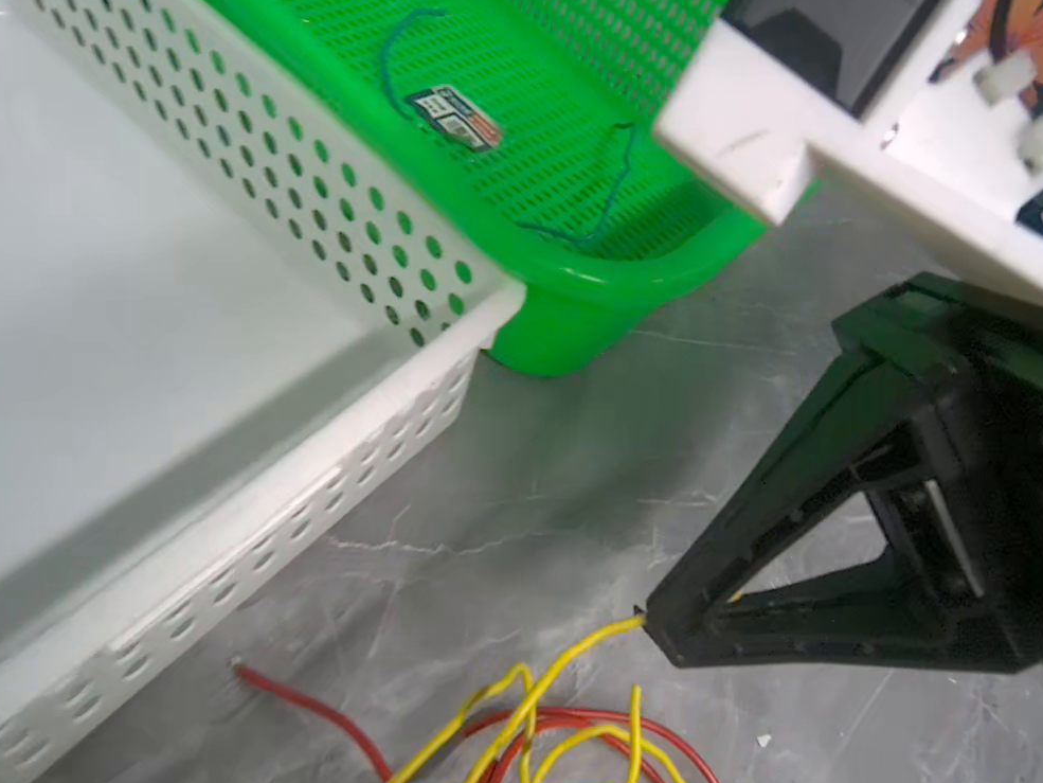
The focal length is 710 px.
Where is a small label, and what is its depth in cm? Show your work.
Position in the image: (441, 104)
Edge pixels: (423, 90), (492, 148)
Span in pixels = sqrt((492 - 423)**2 + (148 - 90)**2) = 90 px
True span ~ 5.5 cm
Distance from the camera = focal length * true span / span in pixels = 710 * 5.5 / 90 = 43.4 cm
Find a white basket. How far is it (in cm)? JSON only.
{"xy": [38, 320], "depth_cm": 27.7}
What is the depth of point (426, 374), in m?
0.225
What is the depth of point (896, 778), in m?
0.284
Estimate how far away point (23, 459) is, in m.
0.248
